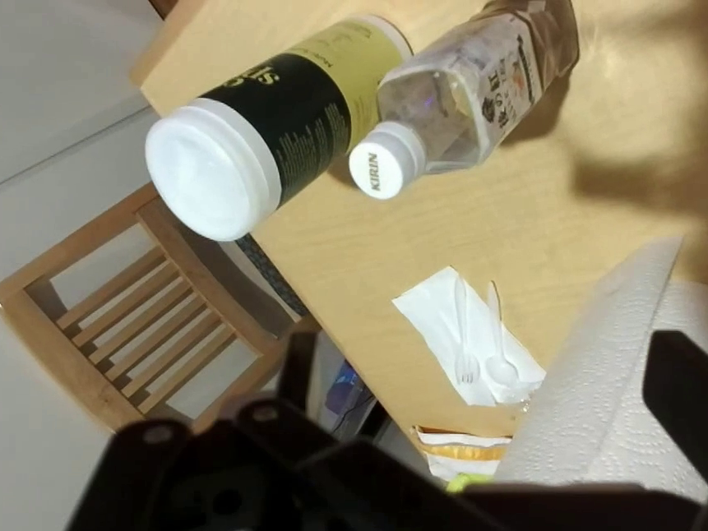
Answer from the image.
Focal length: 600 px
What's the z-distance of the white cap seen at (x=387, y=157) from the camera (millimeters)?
about 272 millimeters

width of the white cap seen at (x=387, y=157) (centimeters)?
about 3.6 centimeters

